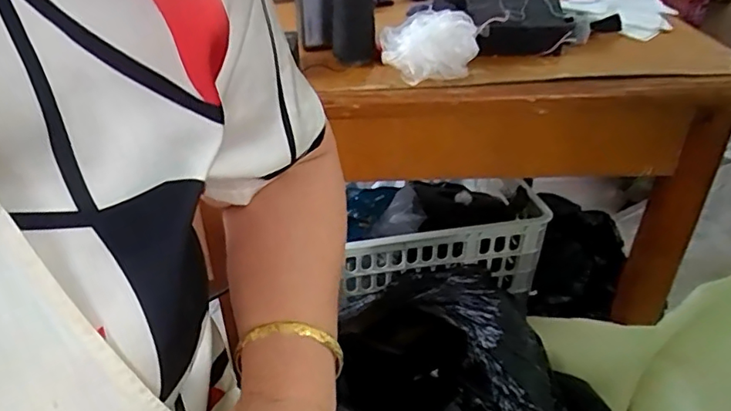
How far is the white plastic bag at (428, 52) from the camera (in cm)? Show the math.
Edge pixels: (379, 47), (479, 47)
Actual size ≈ 10.5 cm
Apparent size = 479 - 379 = 100 px
Focal length ≈ 560 px
Depth = focal length · actual size / apparent size = 560 · 10.5 / 100 = 58.8 cm
